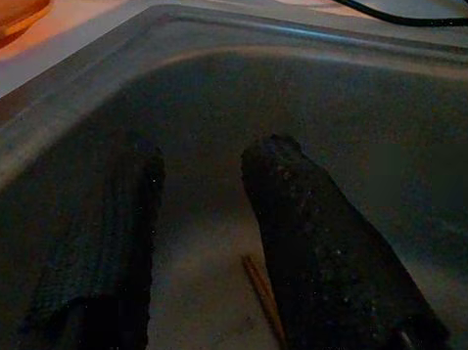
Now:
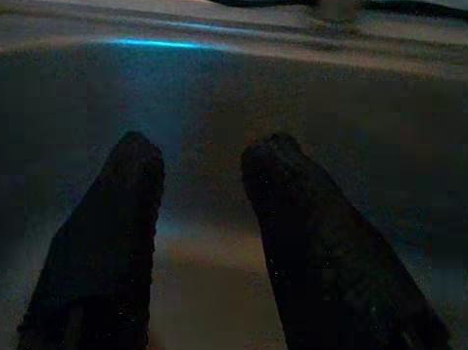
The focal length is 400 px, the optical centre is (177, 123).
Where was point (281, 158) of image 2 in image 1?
on the gripper
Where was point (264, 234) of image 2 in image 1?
on the gripper
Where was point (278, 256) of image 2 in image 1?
on the gripper
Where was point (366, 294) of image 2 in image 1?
on the gripper
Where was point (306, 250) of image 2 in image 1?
on the gripper
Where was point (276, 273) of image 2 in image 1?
on the gripper
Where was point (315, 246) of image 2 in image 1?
on the gripper
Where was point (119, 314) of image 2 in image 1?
on the gripper
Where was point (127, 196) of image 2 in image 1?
on the gripper
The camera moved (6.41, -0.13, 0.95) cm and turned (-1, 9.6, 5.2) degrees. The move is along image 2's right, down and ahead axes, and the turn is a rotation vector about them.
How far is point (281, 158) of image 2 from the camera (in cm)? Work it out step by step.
Match in image 1: it moves with the camera, so can't triangulate
Depth ≈ 8.7 cm
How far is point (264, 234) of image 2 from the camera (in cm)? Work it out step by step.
Match in image 1: it moves with the camera, so can't triangulate
Depth ≈ 8.8 cm
